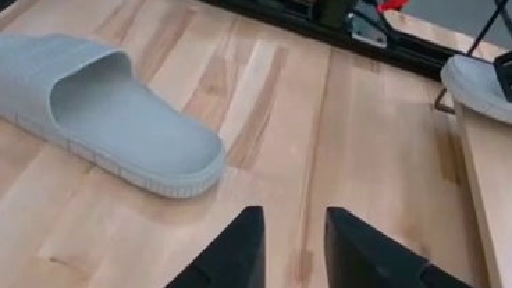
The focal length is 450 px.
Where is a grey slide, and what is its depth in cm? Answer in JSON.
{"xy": [56, 81], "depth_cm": 35.1}
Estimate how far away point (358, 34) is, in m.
0.63
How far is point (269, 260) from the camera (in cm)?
36.1
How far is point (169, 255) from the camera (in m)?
0.34
